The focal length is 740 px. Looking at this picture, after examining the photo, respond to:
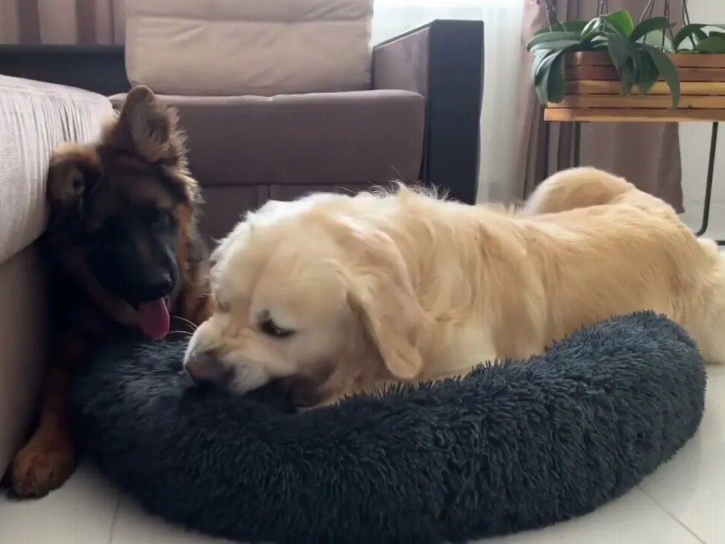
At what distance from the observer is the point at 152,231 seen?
1.47m

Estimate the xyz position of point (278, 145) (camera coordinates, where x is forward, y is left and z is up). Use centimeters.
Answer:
(244, 28, 42)

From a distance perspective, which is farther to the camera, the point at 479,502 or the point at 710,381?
the point at 710,381

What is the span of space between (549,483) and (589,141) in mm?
3297

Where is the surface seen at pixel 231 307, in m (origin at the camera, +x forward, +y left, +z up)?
(1.24, 0.22, -0.06)

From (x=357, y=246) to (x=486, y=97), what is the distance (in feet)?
10.1

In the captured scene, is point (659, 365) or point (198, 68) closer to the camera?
point (659, 365)

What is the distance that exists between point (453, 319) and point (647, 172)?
10.4 ft

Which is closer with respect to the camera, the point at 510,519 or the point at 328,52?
the point at 510,519

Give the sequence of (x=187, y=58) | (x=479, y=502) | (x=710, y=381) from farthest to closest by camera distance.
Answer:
(x=187, y=58), (x=710, y=381), (x=479, y=502)

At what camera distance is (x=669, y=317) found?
1675 millimetres

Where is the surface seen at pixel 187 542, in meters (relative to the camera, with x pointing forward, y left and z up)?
(1.09, 0.26, -0.40)

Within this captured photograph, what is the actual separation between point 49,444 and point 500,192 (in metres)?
3.33

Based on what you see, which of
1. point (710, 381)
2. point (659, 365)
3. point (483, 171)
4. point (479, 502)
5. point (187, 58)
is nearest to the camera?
point (479, 502)

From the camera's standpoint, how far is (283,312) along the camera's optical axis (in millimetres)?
1180

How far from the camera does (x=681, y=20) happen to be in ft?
13.5

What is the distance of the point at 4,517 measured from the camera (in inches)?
44.1

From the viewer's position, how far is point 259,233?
49.7 inches

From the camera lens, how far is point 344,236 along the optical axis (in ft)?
4.18

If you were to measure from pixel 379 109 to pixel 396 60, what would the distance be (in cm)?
49

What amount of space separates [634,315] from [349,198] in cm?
62

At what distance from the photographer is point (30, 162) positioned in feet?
3.86

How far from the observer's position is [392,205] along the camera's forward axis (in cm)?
147
